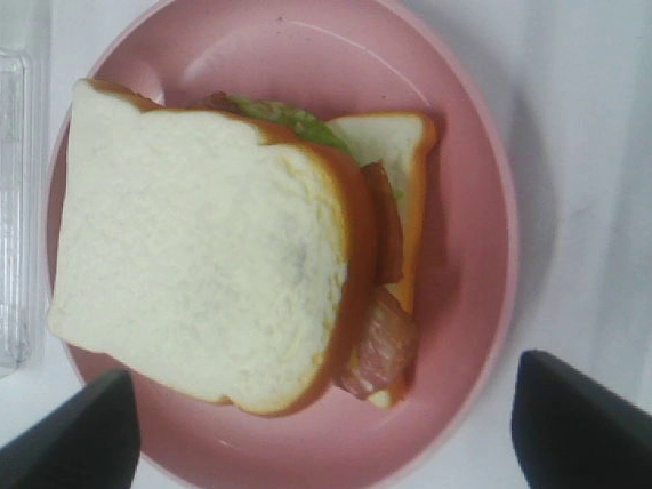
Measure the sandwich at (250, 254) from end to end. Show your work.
Actual size ≈ 14.0 cm
Edge pixels: (59, 235), (414, 271)
Size in pixels = √((414 − 59)² + (271 − 235)²) = 357 px
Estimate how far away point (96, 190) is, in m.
0.217
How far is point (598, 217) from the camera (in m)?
0.198
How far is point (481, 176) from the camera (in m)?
0.194
